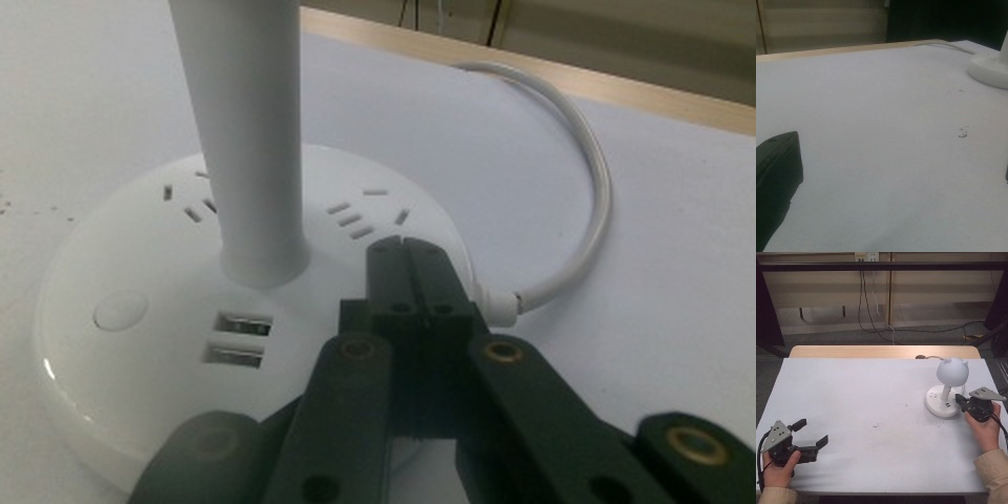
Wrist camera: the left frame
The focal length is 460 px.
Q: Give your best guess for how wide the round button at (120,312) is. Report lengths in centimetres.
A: 1.2
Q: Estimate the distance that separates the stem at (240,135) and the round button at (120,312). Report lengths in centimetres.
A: 5.4
